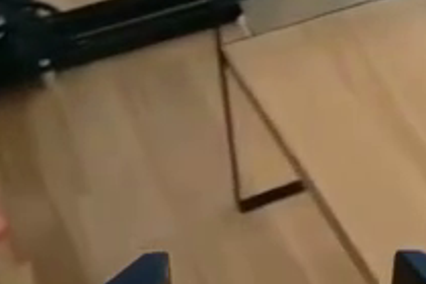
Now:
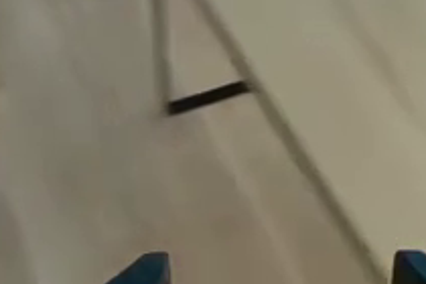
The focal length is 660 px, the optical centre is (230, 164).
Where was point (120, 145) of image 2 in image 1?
[198, 239]
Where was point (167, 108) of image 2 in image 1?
[238, 206]
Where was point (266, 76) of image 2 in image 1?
[322, 180]
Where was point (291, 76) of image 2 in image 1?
[344, 179]
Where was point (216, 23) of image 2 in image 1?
[277, 134]
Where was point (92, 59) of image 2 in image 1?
[171, 161]
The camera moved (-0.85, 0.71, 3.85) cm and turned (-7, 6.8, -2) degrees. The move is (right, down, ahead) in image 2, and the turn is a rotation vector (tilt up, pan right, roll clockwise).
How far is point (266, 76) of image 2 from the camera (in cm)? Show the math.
Match in image 1: (322, 180)
Lens distortion: small
With the camera's turn undone = (322, 180) rotated by (7, -6.8, 2) degrees = (244, 101)
Shift in y = 101 - 76 = 25 px
Pixels from centre = 101 - 164 = -63 px
Depth = (focal length * move down - pixels from centre * move ahead) / shift = (660 * 0.71 - (-63) * 3.85) / 25 = (468.6 - (-242.55)) / 25 = 711.15 / 25 = 28.4 cm
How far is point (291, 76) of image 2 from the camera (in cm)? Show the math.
Match in image 1: (344, 179)
Lens distortion: small
With the camera's turn undone = (344, 179) rotated by (7, -6.8, 2) degrees = (266, 101)
Shift in x = 266 - 291 = -25 px
Pixels from centre = 266 - 230 = 36 px
Depth = (focal length * move right - pixels from centre * move ahead) / shift = (660 * (-0.85) - 36 * 3.85) / (-25) = (-561 - 138.6) / (-25) = -699.6 / (-25) = 28.0 cm
